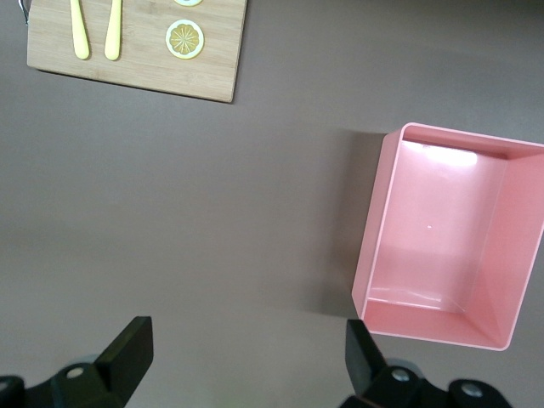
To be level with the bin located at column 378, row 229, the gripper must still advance 33.2 centimeters.
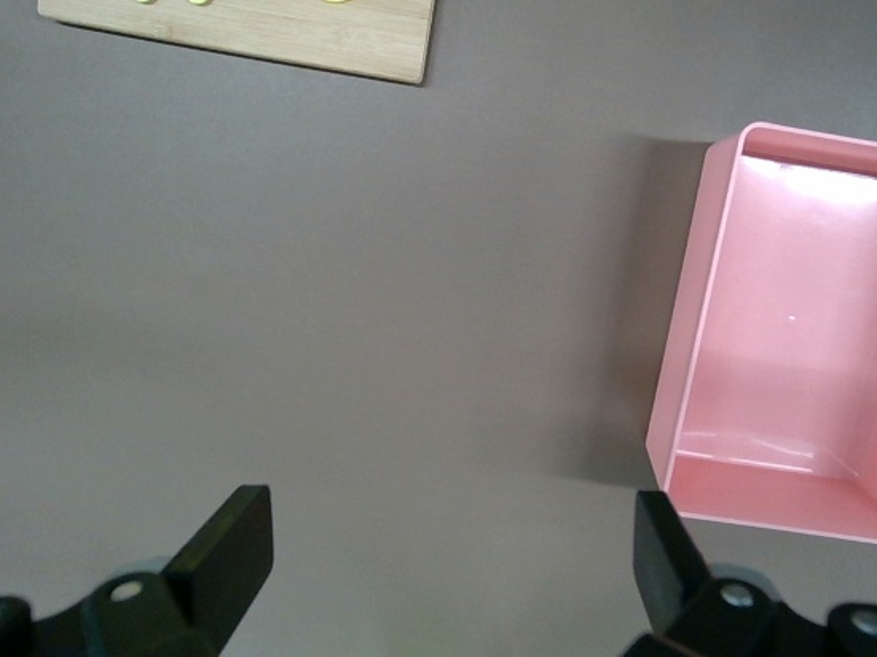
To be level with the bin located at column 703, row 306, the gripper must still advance 32.0 centimeters.
